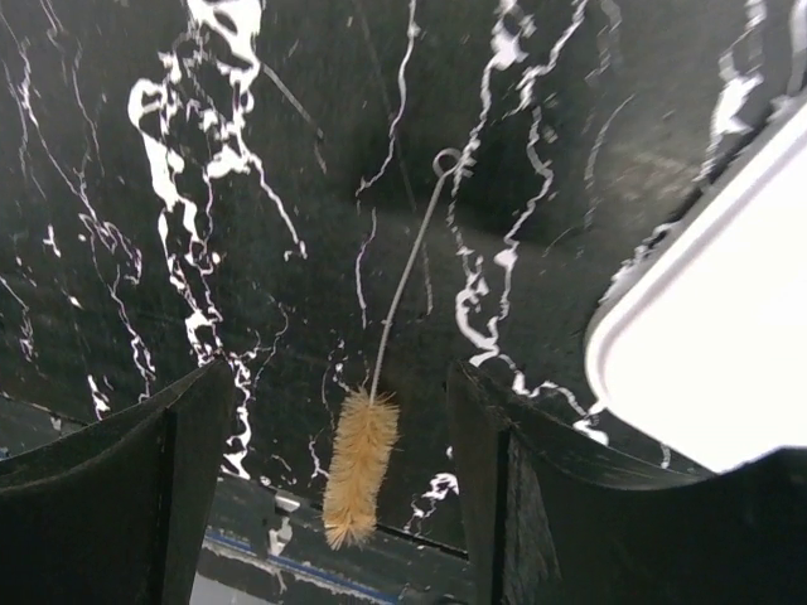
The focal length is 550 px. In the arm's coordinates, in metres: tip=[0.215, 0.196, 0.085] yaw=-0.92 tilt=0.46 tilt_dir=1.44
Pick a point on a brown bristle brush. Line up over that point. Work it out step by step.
Brown bristle brush: pixel (366, 434)
Going straight down, the gripper lands at: (407, 256)
Gap right in the picture: about -0.012 m
Gap up in the picture: about -0.085 m
Picture right, in the arm's axes = (cos(yaw), sin(yaw)) = (cos(-0.92), sin(-0.92)) = (0.606, -0.796)
Picture up, in the arm's axes = (-sin(yaw), cos(yaw)) = (0.796, 0.606)
Move = gap right * picture right + gap up * picture up = -0.012 * (0.606, -0.796) + (-0.085) * (0.796, 0.606) = (-0.075, -0.042) m
Target = tip + move = (0.215, 0.196) + (-0.075, -0.042) = (0.140, 0.154) m
Distance to move = sqrt((-0.075)^2 + (-0.042)^2) = 0.086 m
Lined up to begin with (within 0.02 m)? 0.086 >= 0.02, so no
